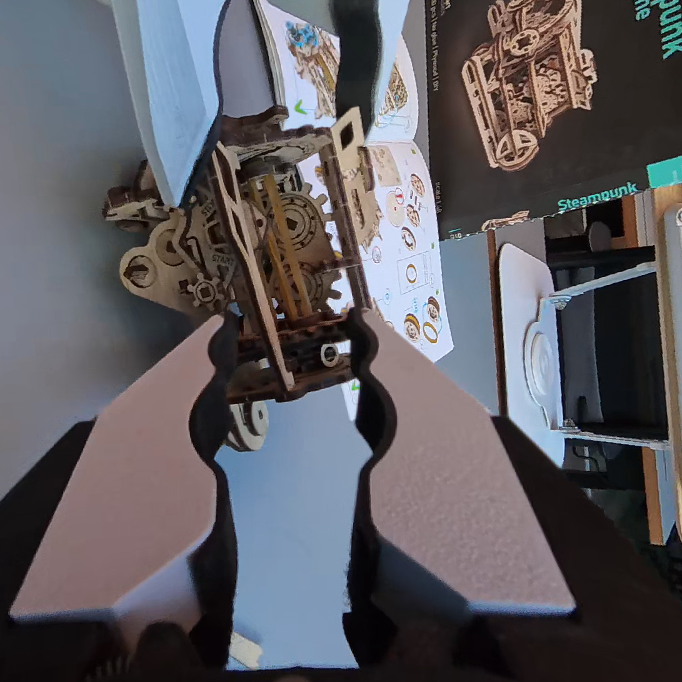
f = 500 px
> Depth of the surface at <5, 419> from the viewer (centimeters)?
The depth is 14.0 centimeters.
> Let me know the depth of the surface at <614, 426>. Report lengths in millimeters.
I'd say 1320 millimeters.
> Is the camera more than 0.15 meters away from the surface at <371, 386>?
no
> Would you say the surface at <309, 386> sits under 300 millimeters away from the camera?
yes
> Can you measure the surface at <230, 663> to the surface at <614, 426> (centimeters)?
Somewhere around 133.7 centimeters.
